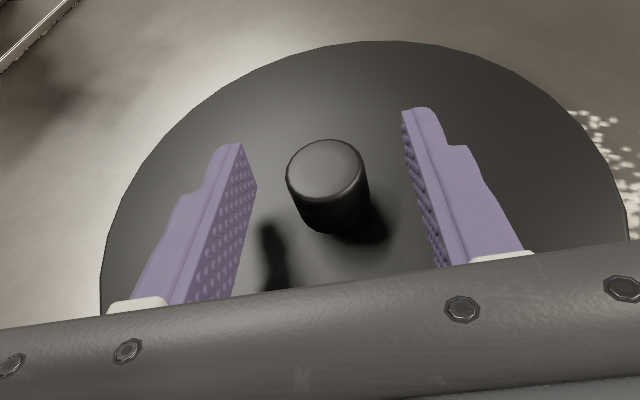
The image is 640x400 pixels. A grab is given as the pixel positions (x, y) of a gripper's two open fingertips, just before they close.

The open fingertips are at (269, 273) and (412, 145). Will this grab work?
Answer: Yes

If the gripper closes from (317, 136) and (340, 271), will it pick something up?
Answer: Yes

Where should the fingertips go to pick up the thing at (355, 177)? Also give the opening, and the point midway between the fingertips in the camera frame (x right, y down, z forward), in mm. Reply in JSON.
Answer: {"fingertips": [[269, 216], [398, 174]], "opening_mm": 50, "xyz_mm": [5, -2, 158]}

